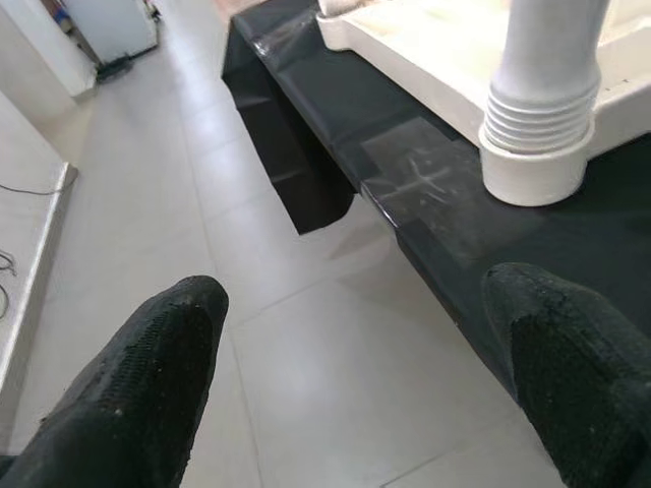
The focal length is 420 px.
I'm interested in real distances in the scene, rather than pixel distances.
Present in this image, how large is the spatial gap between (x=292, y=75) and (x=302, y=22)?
87 mm

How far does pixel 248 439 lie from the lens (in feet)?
3.049

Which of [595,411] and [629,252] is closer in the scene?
[595,411]

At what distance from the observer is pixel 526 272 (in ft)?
0.291

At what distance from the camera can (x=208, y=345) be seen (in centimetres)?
8.8

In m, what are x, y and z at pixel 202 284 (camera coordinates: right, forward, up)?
(-0.029, 0.094, -0.008)

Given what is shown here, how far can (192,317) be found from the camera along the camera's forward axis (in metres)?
0.083

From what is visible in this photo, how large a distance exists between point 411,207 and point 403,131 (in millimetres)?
91

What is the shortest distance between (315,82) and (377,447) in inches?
28.32

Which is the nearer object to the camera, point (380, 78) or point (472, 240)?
point (472, 240)

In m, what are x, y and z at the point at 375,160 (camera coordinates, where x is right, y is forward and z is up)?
(0.036, 0.329, 0.071)

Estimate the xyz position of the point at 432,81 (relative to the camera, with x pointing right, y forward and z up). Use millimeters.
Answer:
(76, 309, 126)

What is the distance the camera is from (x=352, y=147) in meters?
0.353

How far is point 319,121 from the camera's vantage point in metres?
0.408

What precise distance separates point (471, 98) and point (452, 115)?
3.2 cm

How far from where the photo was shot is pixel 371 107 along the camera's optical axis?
0.389m

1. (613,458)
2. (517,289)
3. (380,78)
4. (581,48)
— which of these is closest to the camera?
(613,458)

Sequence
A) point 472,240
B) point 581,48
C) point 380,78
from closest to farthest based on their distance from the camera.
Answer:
point 581,48 → point 472,240 → point 380,78

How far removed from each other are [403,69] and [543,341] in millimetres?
330

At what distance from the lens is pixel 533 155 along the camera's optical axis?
22.0cm

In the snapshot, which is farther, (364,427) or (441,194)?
(364,427)

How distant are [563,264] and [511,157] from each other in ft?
0.206

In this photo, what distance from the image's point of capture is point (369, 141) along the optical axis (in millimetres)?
349
